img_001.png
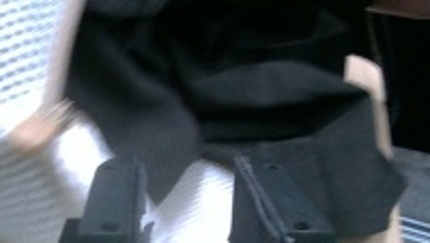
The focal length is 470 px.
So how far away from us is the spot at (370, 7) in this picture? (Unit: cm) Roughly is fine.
32

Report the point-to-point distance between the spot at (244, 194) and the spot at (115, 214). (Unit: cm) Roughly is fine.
3

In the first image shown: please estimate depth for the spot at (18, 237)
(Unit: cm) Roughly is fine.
17

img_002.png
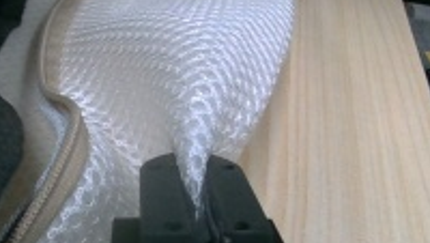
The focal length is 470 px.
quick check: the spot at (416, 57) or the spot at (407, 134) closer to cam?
spot at (407, 134)

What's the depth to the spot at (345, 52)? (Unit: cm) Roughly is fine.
20

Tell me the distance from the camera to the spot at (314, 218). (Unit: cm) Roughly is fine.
14

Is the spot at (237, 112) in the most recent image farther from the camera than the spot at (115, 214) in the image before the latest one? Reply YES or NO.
YES

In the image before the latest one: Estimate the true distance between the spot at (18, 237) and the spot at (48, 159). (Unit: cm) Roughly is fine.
5

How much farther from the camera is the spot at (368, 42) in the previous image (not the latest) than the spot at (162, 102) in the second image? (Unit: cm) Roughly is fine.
37

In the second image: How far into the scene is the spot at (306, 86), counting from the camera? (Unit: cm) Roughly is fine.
18

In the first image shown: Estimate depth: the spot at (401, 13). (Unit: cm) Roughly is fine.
32

